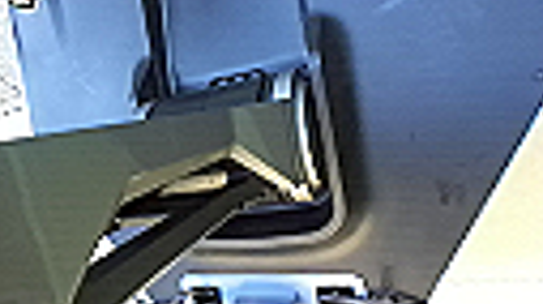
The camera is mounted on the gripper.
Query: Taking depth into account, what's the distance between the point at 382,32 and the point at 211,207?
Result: 25.2cm.
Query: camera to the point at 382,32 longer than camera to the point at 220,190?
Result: Yes.
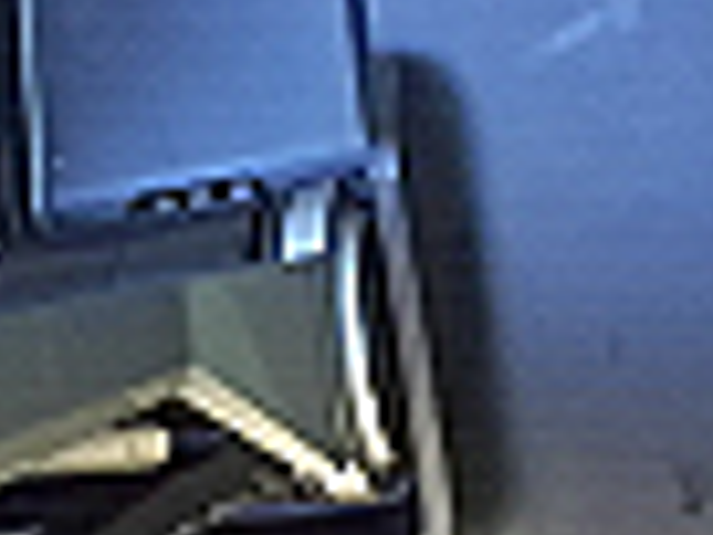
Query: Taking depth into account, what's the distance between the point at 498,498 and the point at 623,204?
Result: 13.0cm.
